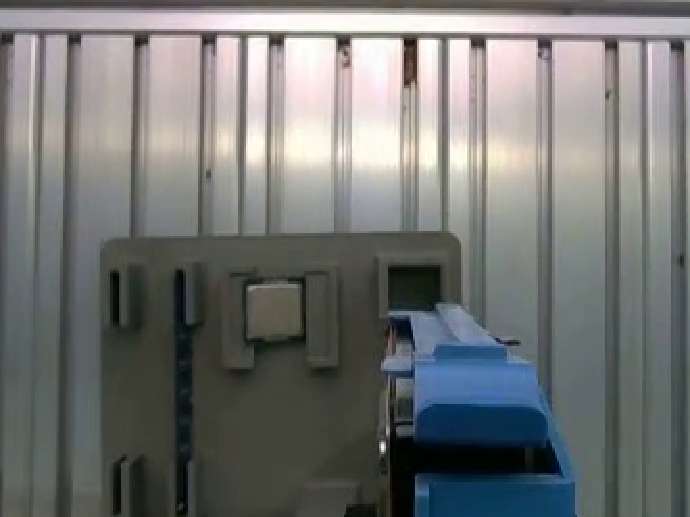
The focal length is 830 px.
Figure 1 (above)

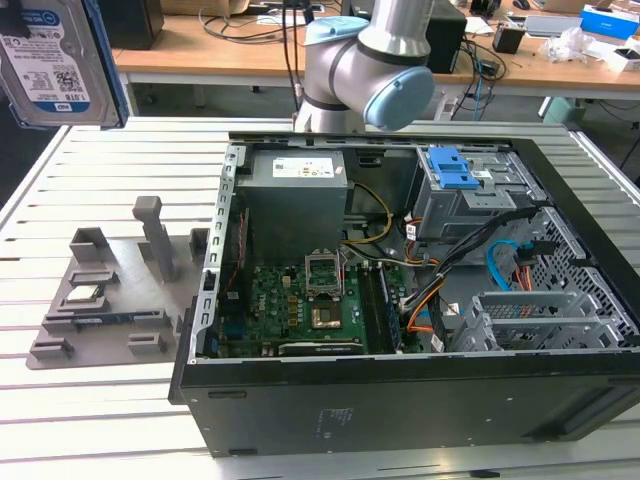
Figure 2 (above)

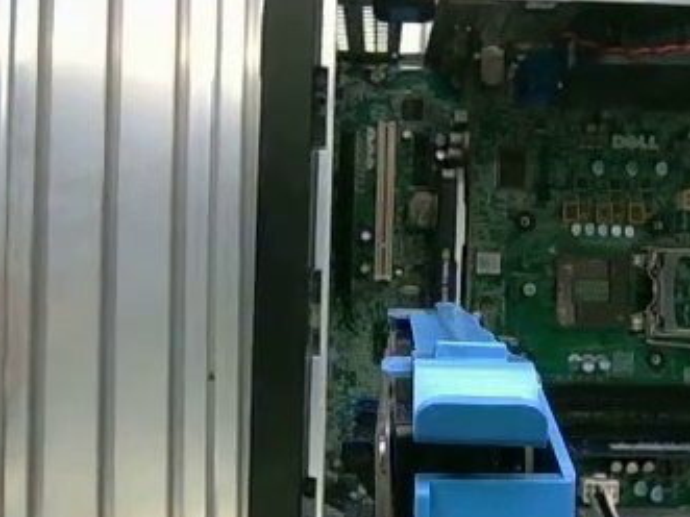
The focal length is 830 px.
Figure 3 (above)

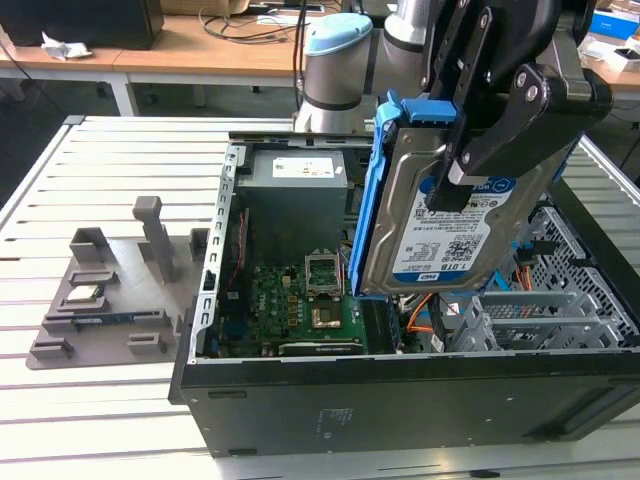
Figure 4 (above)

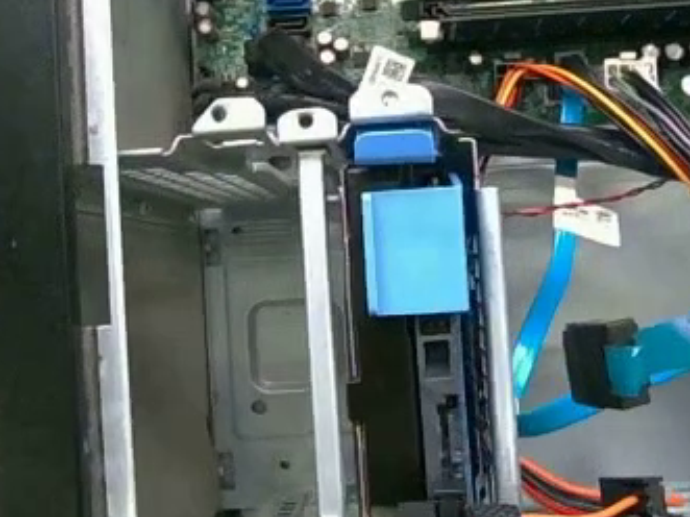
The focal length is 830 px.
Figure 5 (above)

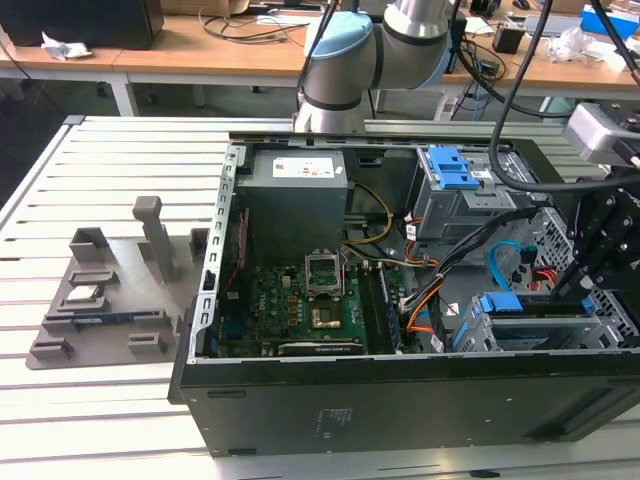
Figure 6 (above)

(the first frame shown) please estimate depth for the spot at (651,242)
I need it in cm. 48.2 centimeters
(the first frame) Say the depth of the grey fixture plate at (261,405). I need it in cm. 48.2 centimeters
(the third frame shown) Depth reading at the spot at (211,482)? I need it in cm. 48.2 centimeters
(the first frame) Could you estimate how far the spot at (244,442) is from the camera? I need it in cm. 48.3 centimeters
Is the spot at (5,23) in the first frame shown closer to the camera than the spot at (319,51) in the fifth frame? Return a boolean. False
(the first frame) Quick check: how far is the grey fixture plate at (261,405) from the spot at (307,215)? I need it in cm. 11.2 centimeters
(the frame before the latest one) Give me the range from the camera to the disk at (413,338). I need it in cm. 17.8 centimeters
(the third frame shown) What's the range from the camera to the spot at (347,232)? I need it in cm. 45.6 centimeters
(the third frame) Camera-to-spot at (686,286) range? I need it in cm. 44.9 centimeters
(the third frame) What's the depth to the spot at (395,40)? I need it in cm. 42.4 centimeters
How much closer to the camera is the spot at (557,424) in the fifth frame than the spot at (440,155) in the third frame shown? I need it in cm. 21.9 centimeters
